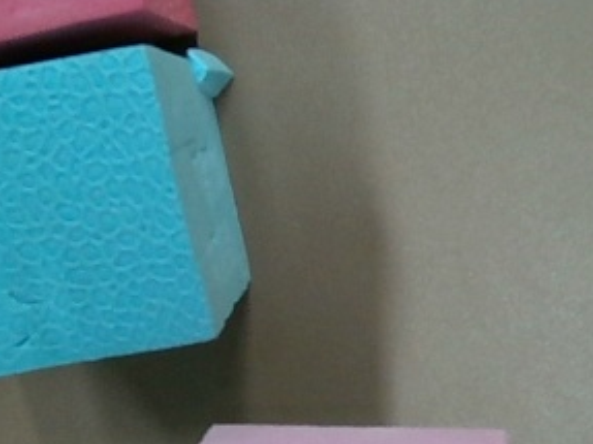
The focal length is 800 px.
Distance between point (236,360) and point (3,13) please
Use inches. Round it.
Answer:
They're about 4 inches apart.
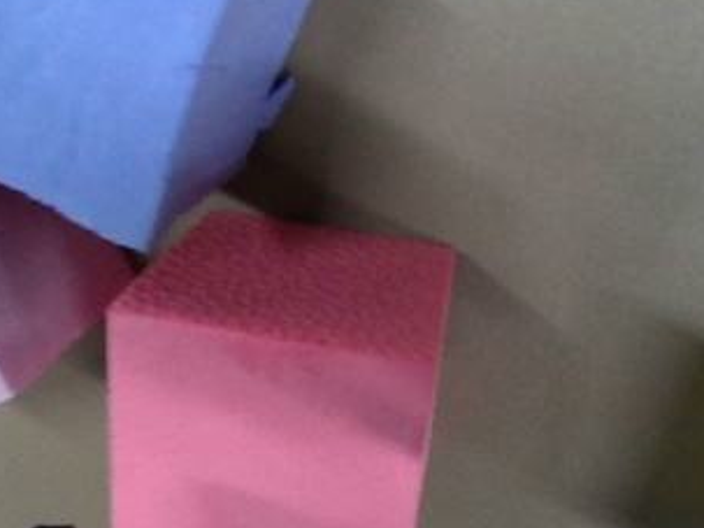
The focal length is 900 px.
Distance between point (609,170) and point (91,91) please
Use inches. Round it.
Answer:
They're about 4 inches apart.
